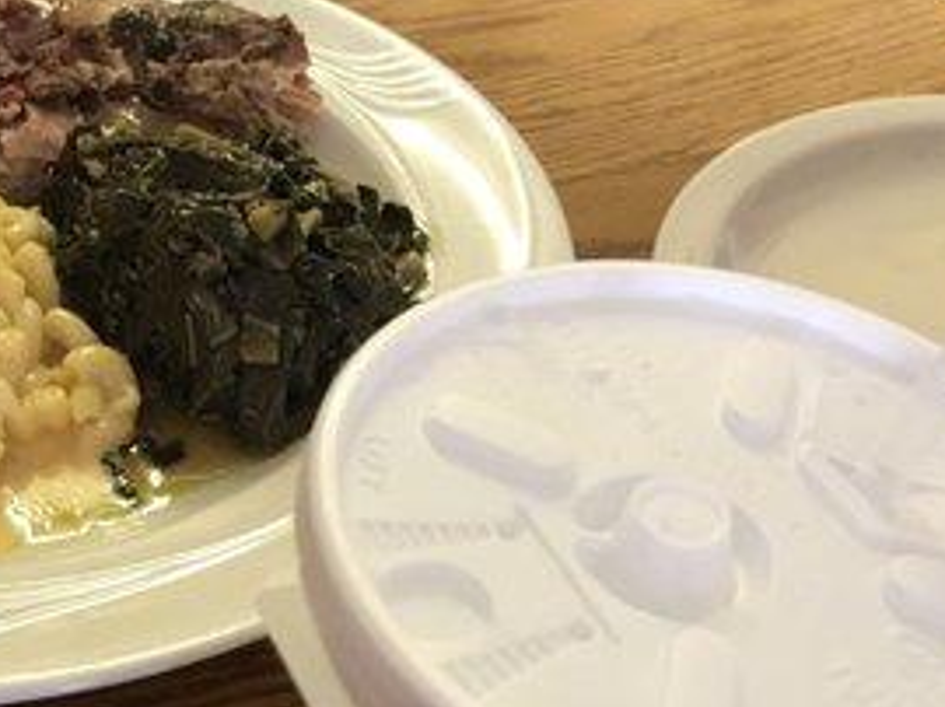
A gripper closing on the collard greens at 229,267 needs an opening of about 8.6 cm.
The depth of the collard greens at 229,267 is 61.4 cm.
